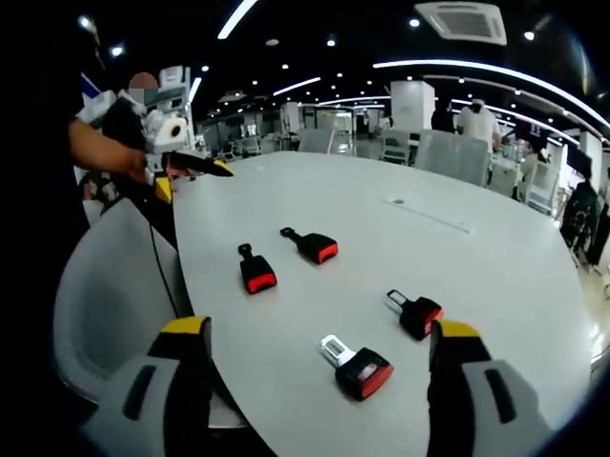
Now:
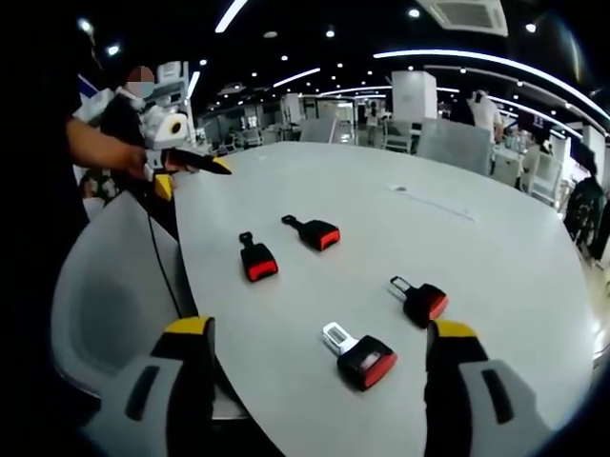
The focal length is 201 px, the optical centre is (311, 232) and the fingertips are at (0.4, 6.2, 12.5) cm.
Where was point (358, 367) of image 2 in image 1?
[355, 378]
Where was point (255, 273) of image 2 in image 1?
[255, 285]
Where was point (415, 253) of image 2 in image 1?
[411, 266]
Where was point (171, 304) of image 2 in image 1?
[171, 311]
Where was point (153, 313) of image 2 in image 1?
[154, 320]
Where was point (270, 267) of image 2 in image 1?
[269, 279]
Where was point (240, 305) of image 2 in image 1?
[239, 315]
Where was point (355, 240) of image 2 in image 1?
[352, 253]
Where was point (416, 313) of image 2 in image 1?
[412, 326]
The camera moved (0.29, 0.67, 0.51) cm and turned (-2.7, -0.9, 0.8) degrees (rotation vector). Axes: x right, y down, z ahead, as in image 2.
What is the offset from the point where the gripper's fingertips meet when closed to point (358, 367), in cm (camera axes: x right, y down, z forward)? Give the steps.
In image 1: (355, 378)
Lens distortion: too large to triangulate
Estimated depth ~ 15.4 cm
Right of the camera ~ 4.3 cm
Down from the camera ~ 12.7 cm
From the fingertips = (right, down, depth) - fingertips = (4.3, 12.7, 15.4) - (0.4, 6.2, 12.5) = (3.9, 6.5, 2.9) cm
If I closed now, would that point be between the fingertips? no
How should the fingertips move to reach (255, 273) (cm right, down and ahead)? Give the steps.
In image 1: (255, 285)
Lens distortion: small
Without the rotation = (255, 285) rotated by (2.7, 0.9, -0.8) degrees = (260, 276)
Shift in x = 260 - 255 = 5 px, too small to triangulate
Estimated depth ~ 29.4 cm
Right of the camera ~ -8.5 cm
Down from the camera ~ 6.2 cm
From the fingertips = (right, down, depth) - fingertips = (-8.5, 6.2, 29.4) - (0.4, 6.2, 12.5) = (-8.9, 0.0, 16.9) cm
If I closed now, would that point be between the fingertips? no
